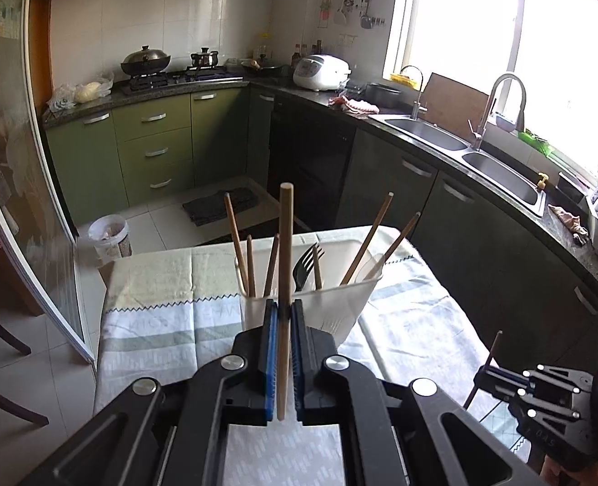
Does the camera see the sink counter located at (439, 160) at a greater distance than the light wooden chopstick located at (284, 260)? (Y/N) Y.
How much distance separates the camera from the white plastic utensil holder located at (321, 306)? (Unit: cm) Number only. 27.0
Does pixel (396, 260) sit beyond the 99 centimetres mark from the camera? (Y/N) N.
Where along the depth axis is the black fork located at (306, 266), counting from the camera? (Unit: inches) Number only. 11.6
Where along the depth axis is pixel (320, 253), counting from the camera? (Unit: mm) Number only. 293
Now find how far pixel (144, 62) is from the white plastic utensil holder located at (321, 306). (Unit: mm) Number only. 1642
